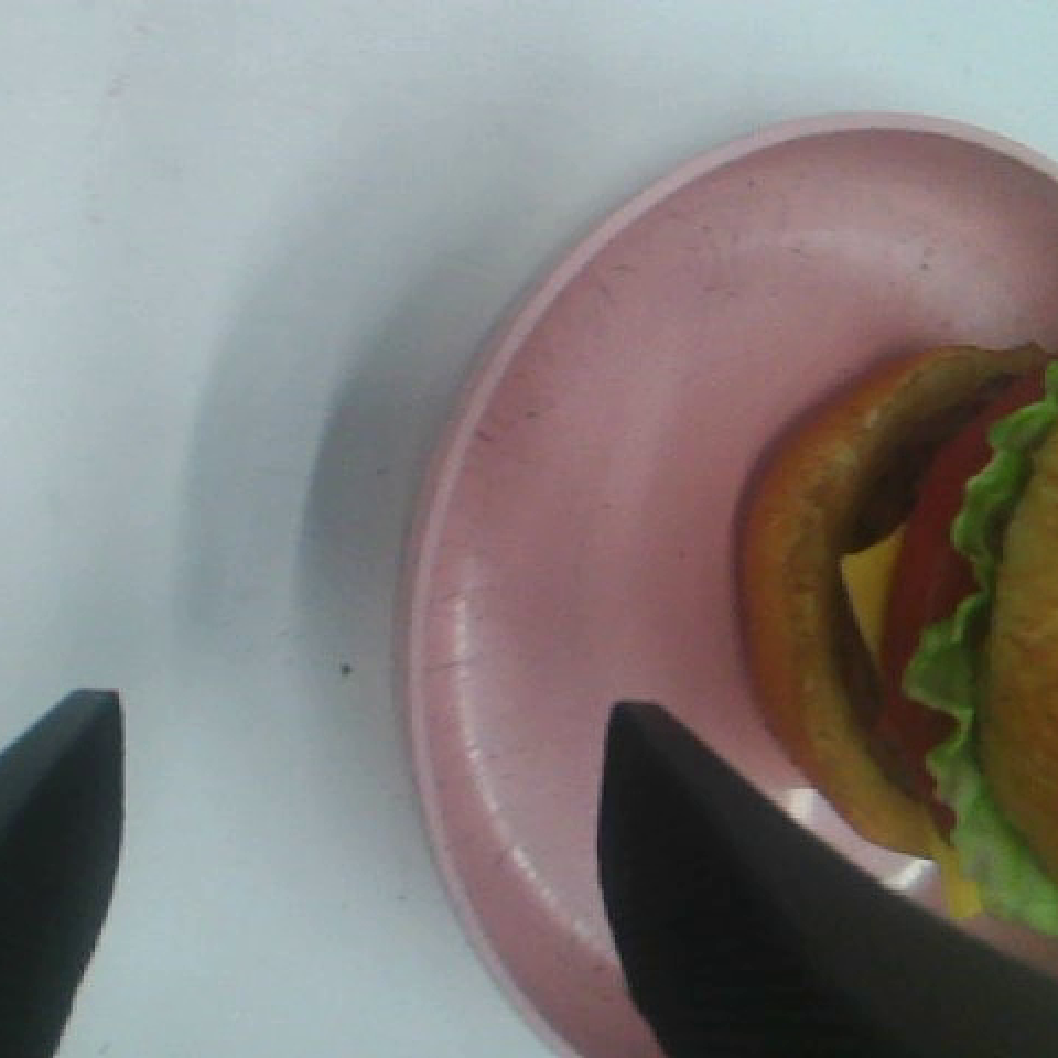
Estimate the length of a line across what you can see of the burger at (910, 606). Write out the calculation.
Actual size ≈ 9.3 cm
Opposite edges: (910, 353), (910, 854)
Size in pixels = 854 - 353 = 501 px
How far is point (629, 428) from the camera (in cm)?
21.4
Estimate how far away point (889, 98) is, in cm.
24.2
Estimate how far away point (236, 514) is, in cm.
20.0
